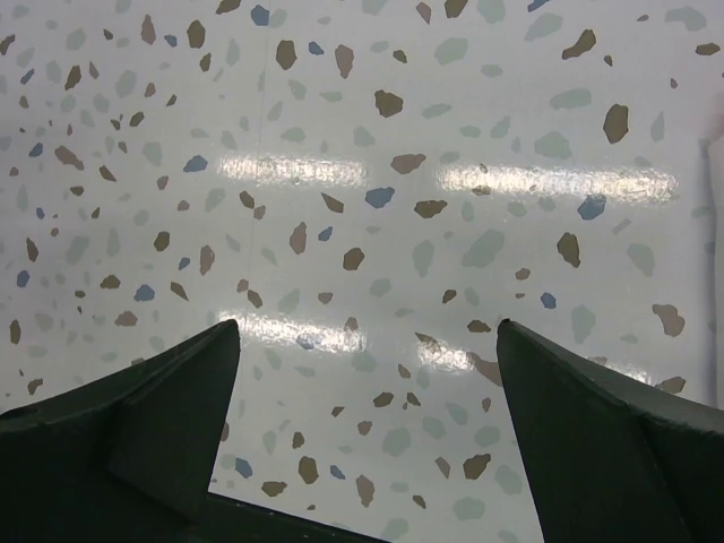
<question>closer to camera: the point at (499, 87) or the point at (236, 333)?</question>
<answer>the point at (236, 333)</answer>
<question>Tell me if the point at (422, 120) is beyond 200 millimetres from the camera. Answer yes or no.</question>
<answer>yes</answer>
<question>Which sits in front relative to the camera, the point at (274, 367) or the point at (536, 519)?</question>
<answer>the point at (536, 519)</answer>
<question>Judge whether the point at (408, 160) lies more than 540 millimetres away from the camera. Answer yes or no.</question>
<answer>no</answer>
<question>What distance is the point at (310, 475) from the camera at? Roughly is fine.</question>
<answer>298 millimetres</answer>
